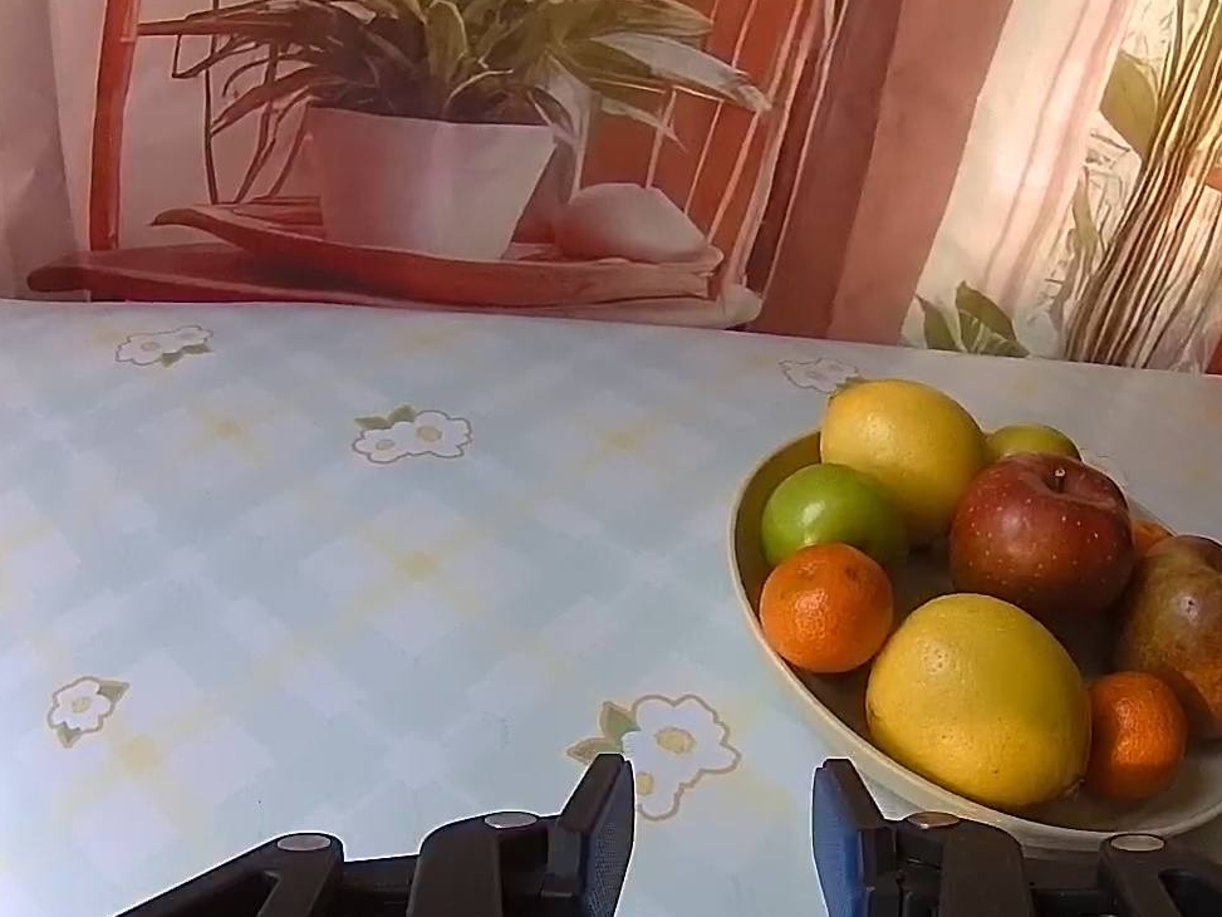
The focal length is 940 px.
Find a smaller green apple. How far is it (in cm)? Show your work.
Pixel: (823, 503)
Endpoints: (763, 513), (902, 519)
Span in the image = √((902 - 763)² + (519 - 513)²) = 139 px
Actual span ≈ 4.3 cm
Distance from the camera = focal length · actual span / span in the image = 940 · 4.3 / 139 = 29.1 cm
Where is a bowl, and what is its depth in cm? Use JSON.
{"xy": [1213, 774], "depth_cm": 25.9}
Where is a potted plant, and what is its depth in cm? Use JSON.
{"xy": [438, 54], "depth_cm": 43.5}
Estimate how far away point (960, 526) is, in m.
0.284
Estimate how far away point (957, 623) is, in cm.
23.3
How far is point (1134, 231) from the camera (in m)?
0.610
